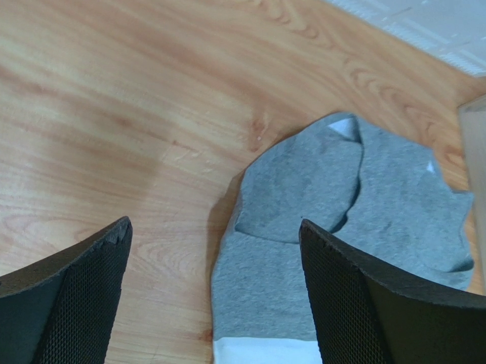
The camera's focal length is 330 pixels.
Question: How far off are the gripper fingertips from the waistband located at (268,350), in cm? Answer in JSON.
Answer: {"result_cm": 19.9}

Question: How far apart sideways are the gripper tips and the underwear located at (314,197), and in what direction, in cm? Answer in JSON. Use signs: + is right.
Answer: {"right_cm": 8.6}

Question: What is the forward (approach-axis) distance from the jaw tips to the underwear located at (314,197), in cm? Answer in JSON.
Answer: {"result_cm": 9.7}

